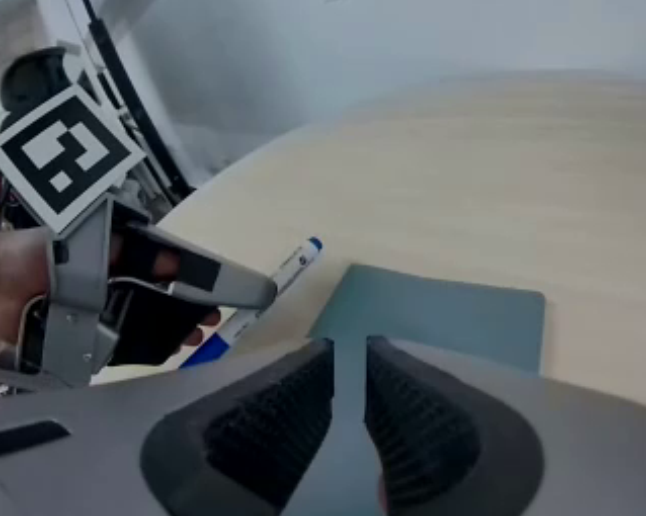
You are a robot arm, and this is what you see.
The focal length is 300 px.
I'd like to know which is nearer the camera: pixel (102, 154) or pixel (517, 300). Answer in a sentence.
Looking at pixel (102, 154) and pixel (517, 300), the camera sits closer to pixel (102, 154).
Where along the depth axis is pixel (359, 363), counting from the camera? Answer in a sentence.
Pixel (359, 363) lies at roughly 0.20m from the camera.
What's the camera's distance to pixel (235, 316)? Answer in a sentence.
Relative to the camera, pixel (235, 316) sits at a depth of 0.21m.
